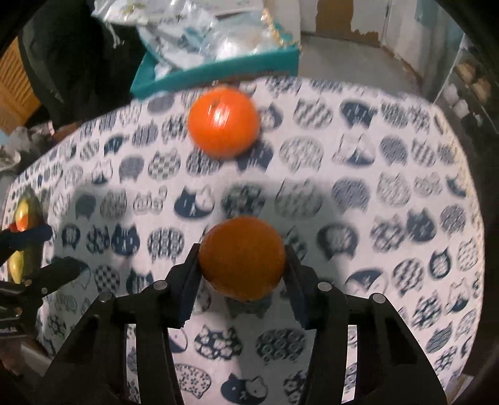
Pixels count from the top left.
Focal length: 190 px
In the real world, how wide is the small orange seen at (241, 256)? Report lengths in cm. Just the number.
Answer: 4.5
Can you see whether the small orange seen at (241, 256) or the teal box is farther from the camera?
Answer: teal box
